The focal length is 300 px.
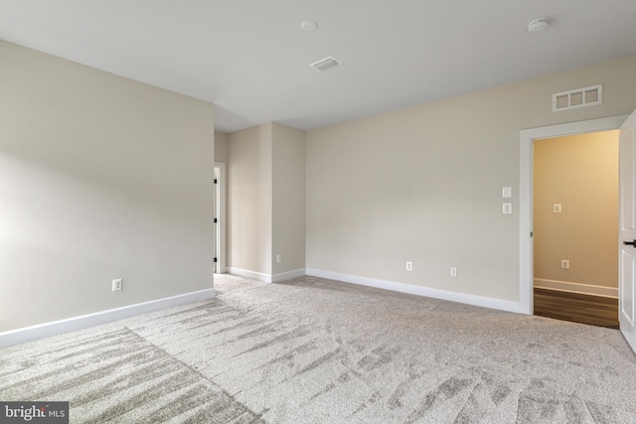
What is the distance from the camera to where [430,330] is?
294 centimetres

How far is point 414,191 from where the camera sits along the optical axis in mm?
4242

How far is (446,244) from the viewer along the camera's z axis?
3.96m

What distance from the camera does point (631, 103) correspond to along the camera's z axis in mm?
2852

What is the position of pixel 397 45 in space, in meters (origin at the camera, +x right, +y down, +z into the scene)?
(0.70, -1.47, 2.64)

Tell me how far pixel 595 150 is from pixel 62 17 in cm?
621

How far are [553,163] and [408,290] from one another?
9.68 feet

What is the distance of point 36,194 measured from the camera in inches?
108

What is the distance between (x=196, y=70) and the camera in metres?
3.13

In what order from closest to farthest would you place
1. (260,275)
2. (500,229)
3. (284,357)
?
(284,357) → (500,229) → (260,275)

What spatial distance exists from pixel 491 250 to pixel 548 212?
1.86m

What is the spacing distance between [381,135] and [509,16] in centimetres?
239

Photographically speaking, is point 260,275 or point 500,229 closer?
point 500,229

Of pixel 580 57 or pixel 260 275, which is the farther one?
pixel 260 275

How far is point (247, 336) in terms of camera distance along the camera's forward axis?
2.78m

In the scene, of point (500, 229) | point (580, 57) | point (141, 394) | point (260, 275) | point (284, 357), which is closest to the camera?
point (141, 394)

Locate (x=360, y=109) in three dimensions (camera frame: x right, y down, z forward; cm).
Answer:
(61, -149, 436)

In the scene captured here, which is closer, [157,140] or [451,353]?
[451,353]

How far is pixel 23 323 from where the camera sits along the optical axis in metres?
2.69

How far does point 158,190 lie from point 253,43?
2.03 m

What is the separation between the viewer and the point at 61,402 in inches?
72.0

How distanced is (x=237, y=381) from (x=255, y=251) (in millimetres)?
3182

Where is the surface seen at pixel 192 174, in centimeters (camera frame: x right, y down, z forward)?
(-163, -49, 388)
